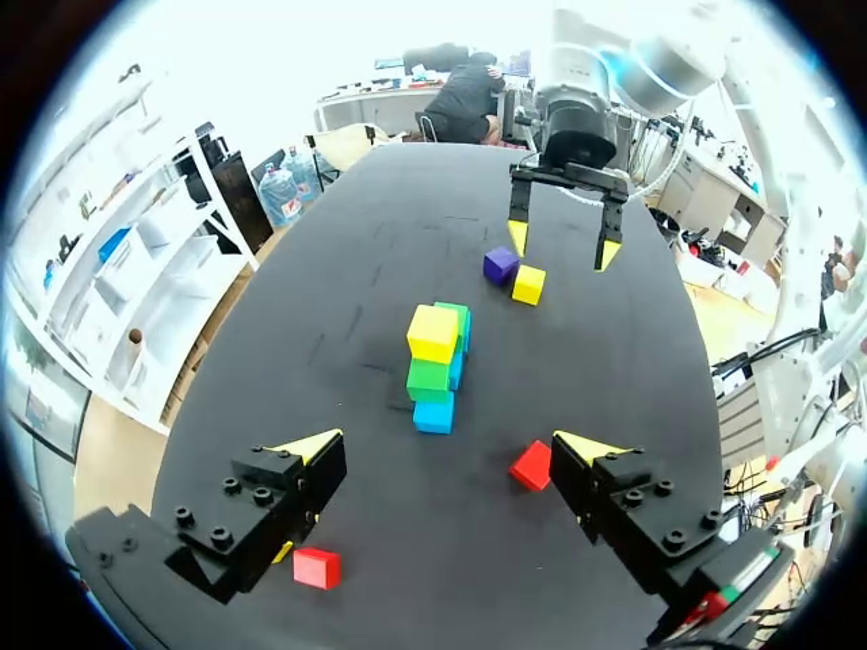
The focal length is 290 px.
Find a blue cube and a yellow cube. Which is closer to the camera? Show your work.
Blue cube: at (431, 419), depth ≈ 22.1 cm
Yellow cube: at (431, 335), depth ≈ 19.6 cm
Depths: 19.6 < 22.1
Closer to the camera: yellow cube
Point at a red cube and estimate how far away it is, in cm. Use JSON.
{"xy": [531, 470], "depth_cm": 19.5}
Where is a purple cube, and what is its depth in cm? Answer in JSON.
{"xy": [501, 263], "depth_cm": 31.8}
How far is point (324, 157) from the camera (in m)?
1.390
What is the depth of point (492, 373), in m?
0.276
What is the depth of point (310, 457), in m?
0.078
